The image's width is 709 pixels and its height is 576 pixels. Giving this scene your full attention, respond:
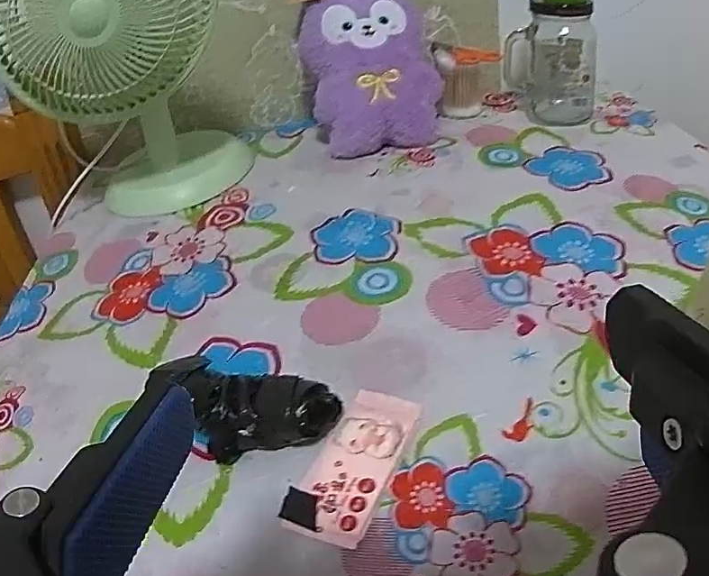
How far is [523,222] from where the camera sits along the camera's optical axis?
1.416 ft

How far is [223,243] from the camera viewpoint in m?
0.466

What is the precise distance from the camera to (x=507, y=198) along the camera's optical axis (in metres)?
0.464

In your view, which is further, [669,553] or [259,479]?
[259,479]

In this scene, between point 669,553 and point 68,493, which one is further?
point 68,493

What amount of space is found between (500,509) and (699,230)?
0.294 meters

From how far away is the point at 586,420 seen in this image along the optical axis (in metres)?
0.274

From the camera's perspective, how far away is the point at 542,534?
229 millimetres

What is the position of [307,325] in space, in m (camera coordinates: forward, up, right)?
(0.369, -0.025, -0.031)

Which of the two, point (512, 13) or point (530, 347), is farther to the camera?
point (512, 13)

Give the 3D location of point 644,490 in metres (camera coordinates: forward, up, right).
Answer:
(0.234, -0.104, 0.139)

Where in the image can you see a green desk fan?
(103, 33)

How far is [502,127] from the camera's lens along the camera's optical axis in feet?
1.923

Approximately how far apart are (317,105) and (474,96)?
0.190 metres

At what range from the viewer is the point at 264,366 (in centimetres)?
34.5

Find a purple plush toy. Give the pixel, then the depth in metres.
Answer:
(375, 60), 0.530 metres

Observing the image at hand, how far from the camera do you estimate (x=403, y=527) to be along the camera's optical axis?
0.246 metres

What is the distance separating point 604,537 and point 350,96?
45.9 centimetres

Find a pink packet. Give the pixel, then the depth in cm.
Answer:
(359, 466), 26.7 cm

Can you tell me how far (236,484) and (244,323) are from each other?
0.130 m
